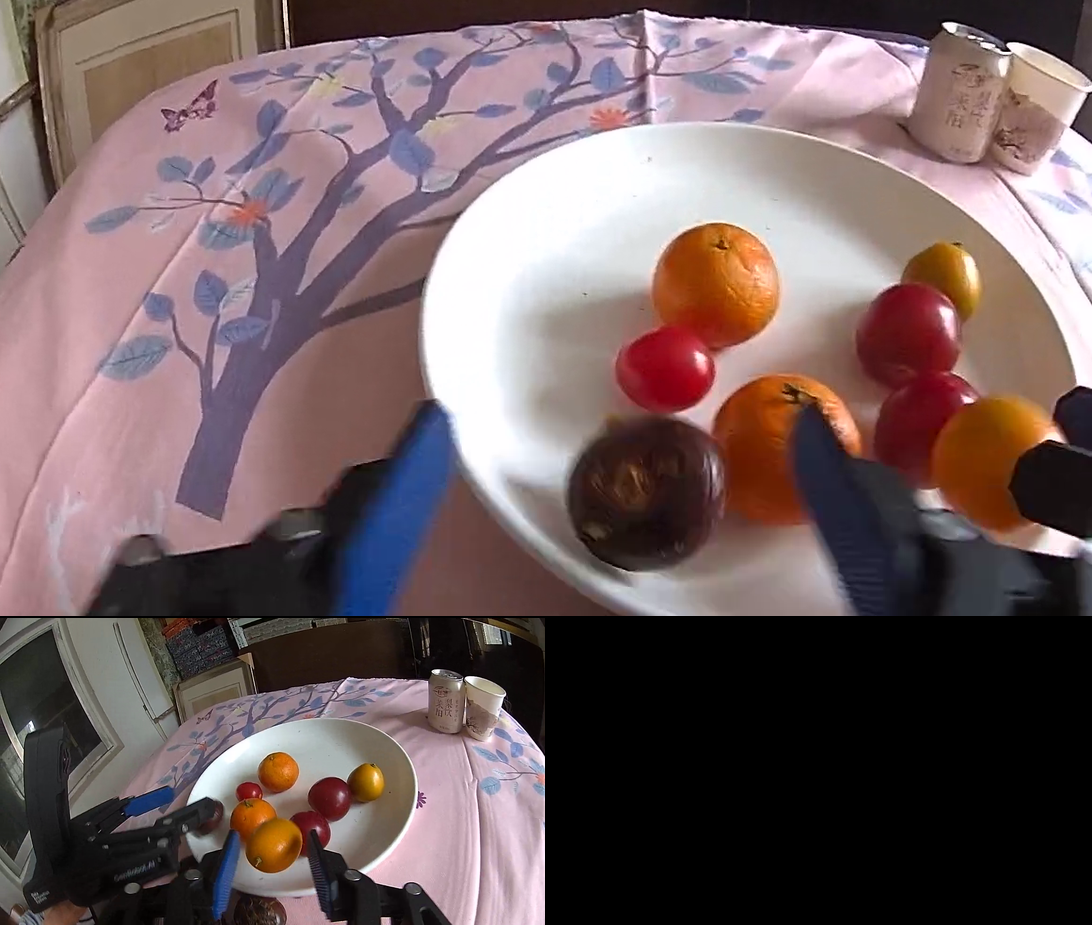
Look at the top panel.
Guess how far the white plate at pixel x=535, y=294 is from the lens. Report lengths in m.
Maybe 0.229 m.
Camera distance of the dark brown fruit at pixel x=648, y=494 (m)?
The dark brown fruit at pixel x=648, y=494 sits about 0.124 m away.
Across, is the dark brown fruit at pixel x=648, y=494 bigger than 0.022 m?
yes
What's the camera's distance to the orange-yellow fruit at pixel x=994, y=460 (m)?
0.109 m.
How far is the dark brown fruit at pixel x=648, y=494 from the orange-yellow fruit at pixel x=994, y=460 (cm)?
They're about 8.3 cm apart.
